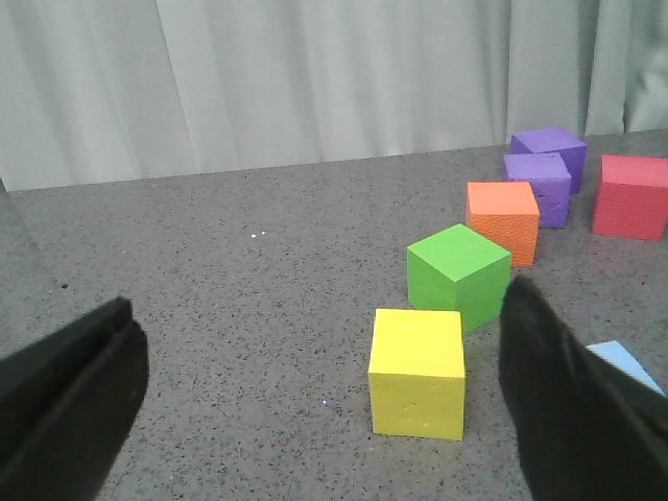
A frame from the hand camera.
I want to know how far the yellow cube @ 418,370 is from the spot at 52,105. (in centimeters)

63.8 centimeters.

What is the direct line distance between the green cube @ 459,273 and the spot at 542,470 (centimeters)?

31.6 centimeters.

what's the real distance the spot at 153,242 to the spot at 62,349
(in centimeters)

56.0 centimeters.

